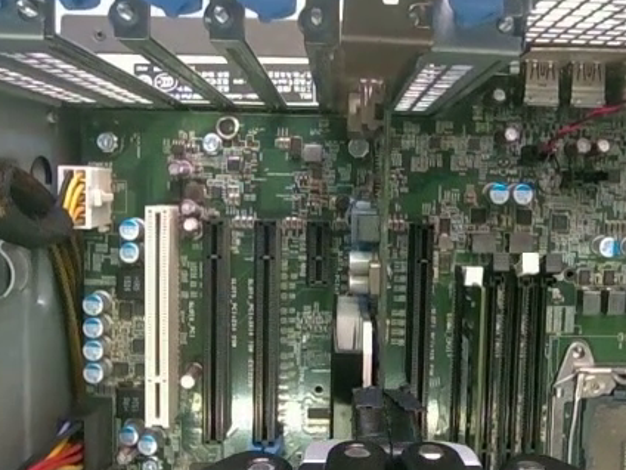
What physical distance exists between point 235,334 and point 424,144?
0.109 metres

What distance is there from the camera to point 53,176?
0.757 ft

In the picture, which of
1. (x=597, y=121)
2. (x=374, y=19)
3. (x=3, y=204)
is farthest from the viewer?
(x=597, y=121)

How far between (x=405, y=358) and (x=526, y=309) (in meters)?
0.053

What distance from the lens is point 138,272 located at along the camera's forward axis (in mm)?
236

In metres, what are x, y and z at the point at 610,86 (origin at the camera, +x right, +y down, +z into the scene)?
(0.114, -0.057, 0.213)

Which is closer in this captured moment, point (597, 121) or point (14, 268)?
point (14, 268)

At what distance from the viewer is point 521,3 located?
0.395ft

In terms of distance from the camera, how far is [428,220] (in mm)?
233

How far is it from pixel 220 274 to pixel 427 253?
0.272 feet

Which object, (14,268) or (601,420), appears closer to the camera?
(14,268)

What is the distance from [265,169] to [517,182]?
0.102 m

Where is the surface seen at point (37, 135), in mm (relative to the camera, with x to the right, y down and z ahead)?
(-100, -37, 218)

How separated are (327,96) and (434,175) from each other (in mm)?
61

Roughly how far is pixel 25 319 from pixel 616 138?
23.6 centimetres

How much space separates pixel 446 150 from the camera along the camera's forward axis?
231 mm

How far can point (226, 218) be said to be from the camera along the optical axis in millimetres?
236

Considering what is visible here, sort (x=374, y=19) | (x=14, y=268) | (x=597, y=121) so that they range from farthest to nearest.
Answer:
(x=597, y=121)
(x=14, y=268)
(x=374, y=19)

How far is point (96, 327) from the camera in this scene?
235mm

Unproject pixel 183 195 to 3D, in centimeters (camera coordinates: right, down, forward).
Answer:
(-5.1, -1.6, 23.7)

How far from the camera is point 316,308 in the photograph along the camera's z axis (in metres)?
0.239

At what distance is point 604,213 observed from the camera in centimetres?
23.0
